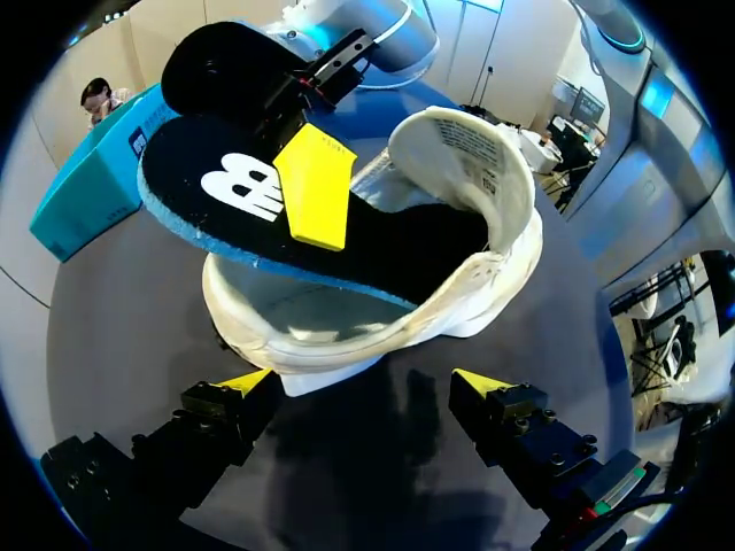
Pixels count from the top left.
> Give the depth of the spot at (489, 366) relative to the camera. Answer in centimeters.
Approximately 18.6 cm.
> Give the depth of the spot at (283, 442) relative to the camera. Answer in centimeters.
Approximately 14.9 cm.
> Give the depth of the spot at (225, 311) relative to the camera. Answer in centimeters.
Approximately 8.3 cm.
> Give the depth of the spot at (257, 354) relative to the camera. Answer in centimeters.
Approximately 9.5 cm.
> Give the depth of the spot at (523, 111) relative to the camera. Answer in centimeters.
Approximately 165.0 cm.
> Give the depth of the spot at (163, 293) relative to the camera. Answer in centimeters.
Approximately 19.2 cm.
